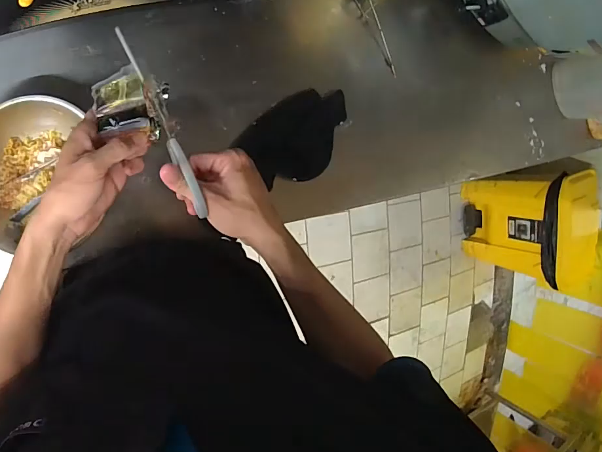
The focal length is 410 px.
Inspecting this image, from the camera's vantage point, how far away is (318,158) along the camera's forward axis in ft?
1.979

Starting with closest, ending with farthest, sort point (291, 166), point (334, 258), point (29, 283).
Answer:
1. point (29, 283)
2. point (291, 166)
3. point (334, 258)

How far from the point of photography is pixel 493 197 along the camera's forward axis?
1.658 meters

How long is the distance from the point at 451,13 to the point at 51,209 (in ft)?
2.721

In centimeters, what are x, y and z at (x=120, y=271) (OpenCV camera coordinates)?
(-19.3, 5.0, 40.4)

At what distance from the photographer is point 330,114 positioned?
23.90 inches

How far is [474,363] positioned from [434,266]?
718mm

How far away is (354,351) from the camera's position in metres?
0.387

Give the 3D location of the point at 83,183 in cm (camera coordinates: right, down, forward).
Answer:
(-18.8, -3.8, 31.4)

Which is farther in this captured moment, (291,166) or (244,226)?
(291,166)

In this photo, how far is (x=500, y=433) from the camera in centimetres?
197.7

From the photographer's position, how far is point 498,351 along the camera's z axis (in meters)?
2.063

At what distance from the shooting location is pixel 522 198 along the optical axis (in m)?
1.496

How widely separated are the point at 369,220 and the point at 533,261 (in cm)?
75.4

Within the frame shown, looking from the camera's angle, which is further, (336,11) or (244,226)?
(336,11)

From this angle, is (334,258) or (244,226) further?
(334,258)

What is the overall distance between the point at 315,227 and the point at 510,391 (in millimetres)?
1721

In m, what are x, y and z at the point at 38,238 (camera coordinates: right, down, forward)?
(-0.232, 0.012, 0.305)

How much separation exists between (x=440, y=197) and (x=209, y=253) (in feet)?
4.849

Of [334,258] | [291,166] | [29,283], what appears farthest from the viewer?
[334,258]

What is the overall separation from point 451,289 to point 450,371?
0.457 meters

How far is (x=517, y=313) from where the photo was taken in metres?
2.040

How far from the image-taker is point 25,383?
283 mm
